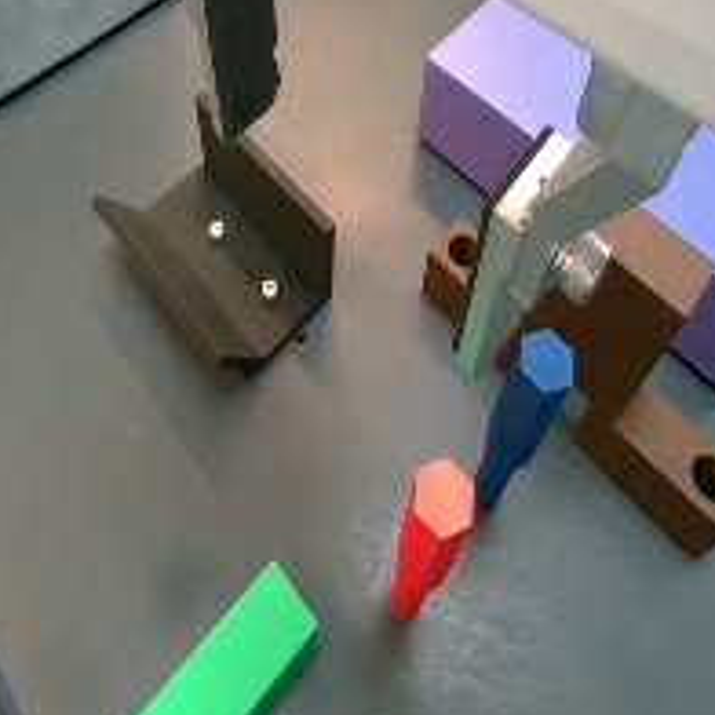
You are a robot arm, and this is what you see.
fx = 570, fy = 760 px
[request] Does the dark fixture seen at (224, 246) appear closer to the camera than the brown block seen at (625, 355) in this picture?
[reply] No.
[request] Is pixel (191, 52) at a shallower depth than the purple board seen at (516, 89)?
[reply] No.
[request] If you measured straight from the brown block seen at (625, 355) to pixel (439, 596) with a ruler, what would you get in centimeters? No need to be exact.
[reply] 12 cm.
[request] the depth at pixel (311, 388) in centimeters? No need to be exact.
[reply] 33 cm.
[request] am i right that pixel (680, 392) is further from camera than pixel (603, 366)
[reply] Yes.
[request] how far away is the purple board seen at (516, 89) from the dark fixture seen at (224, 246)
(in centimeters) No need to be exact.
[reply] 20 cm.
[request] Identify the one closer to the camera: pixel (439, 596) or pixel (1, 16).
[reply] Pixel (439, 596).
